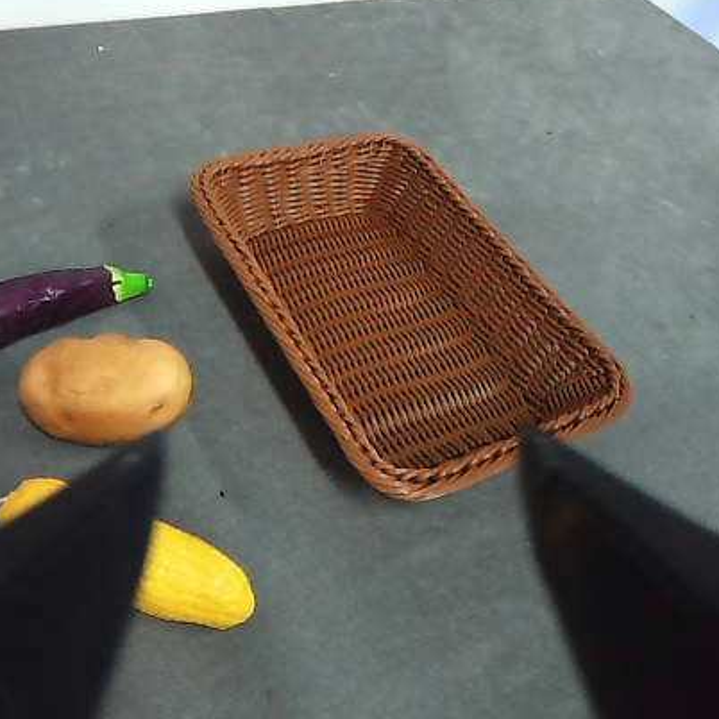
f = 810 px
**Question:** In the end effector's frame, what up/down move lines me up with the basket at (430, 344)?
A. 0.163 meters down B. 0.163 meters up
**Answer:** A

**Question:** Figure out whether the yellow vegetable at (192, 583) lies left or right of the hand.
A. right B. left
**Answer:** B

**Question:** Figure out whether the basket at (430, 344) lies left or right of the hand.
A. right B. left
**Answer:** A

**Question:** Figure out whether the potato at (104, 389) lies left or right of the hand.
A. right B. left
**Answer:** B

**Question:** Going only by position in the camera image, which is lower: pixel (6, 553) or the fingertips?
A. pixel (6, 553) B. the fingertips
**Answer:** A

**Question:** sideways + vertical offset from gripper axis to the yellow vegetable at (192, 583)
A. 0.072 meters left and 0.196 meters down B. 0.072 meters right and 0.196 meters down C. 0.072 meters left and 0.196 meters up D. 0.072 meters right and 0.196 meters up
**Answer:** A

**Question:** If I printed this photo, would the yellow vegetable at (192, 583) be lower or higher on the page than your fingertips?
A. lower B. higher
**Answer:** A

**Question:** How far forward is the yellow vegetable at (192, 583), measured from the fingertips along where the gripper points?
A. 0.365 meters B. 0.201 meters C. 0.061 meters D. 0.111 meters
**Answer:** B

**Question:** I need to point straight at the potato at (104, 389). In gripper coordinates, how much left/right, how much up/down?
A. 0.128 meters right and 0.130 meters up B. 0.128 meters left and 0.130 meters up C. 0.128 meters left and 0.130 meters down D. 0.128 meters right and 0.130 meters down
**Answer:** C

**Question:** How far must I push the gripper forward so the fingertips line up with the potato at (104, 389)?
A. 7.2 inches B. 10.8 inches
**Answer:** B

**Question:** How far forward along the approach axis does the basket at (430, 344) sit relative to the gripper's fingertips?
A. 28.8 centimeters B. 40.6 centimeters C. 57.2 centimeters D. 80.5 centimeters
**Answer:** B

